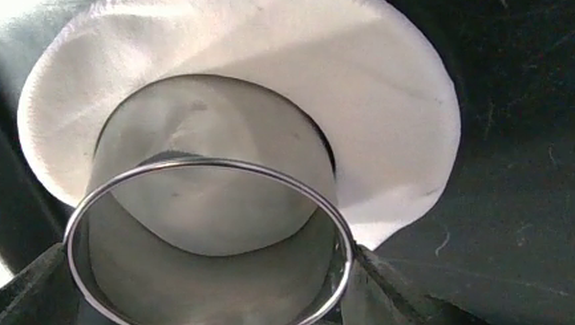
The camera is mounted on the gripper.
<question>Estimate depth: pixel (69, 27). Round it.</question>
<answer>The depth is 13 centimeters.</answer>
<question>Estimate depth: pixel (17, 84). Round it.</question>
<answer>The depth is 19 centimeters.</answer>
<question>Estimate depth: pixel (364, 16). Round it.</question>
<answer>The depth is 12 centimeters.</answer>
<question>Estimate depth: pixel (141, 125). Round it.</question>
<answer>The depth is 13 centimeters.</answer>
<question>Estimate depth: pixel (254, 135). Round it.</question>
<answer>The depth is 12 centimeters.</answer>
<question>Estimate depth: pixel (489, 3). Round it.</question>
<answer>The depth is 12 centimeters.</answer>
